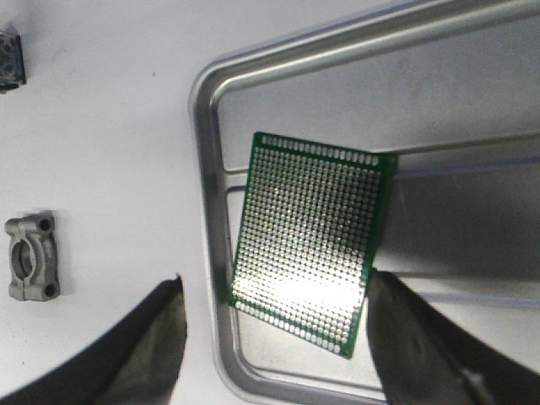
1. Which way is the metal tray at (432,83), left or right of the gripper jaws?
right
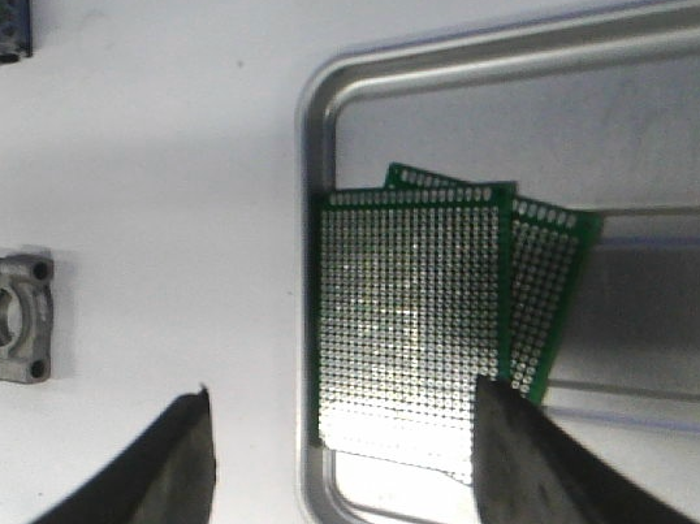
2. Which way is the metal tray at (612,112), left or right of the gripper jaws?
right
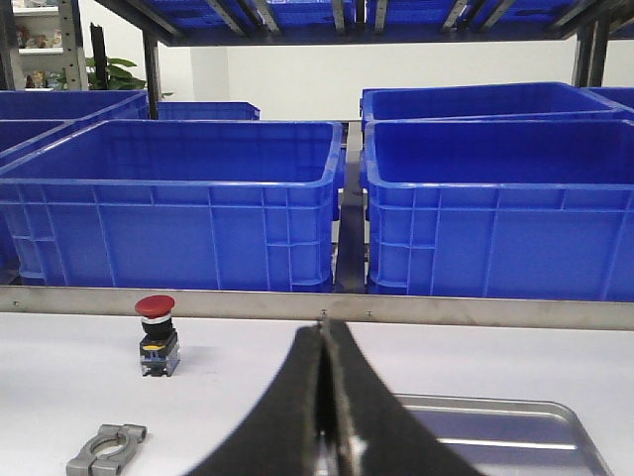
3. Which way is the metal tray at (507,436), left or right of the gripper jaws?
right
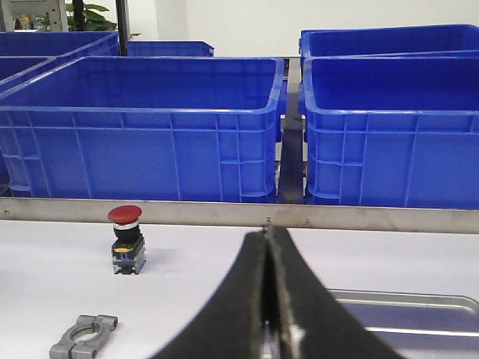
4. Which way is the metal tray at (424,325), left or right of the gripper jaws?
right
